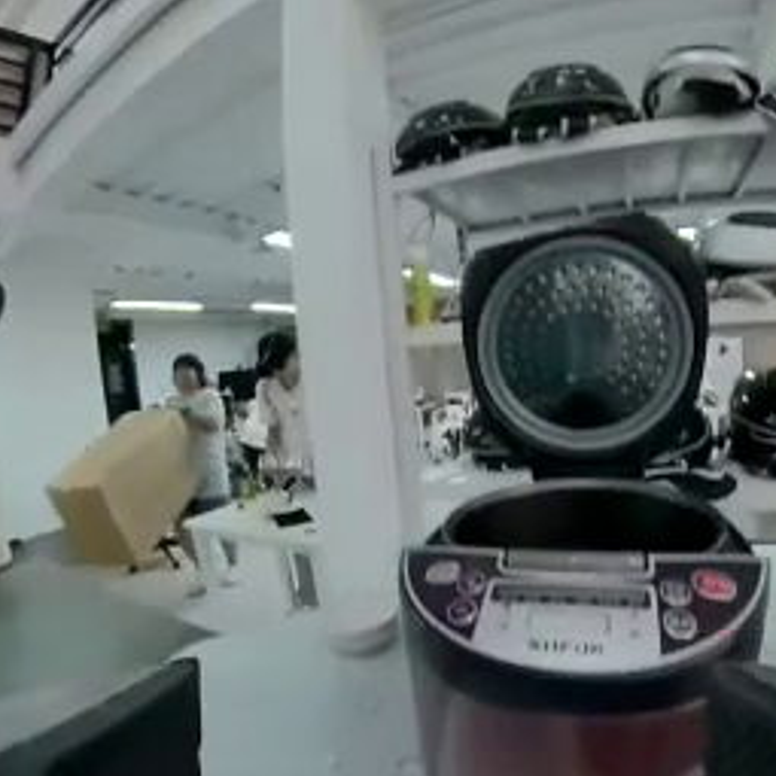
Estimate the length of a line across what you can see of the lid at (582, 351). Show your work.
Real span ~ 26.1 cm
Opposite edges: (473, 374), (706, 327)
Span in pixels = sqrt((706 - 473)**2 + (374 - 327)**2) = 238 px
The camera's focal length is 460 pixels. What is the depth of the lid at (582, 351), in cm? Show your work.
Depth = focal length * real span / span in pixels = 460 * 26.1 / 238 = 50.4 cm
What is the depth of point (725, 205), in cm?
127.8
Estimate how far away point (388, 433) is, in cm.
129.1
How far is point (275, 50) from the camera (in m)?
1.43
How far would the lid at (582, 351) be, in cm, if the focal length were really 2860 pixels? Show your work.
Depth = focal length * real span / span in pixels = 2860 * 26.1 / 238 = 313.6 cm
